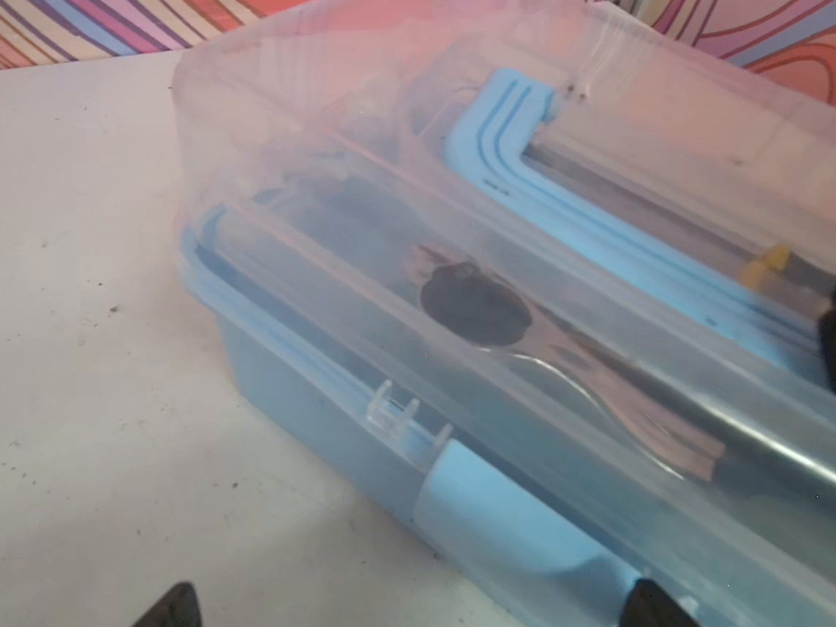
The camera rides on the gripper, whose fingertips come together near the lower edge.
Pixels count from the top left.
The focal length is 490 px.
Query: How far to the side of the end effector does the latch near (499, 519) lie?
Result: 20 mm right
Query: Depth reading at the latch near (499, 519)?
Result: 101 mm
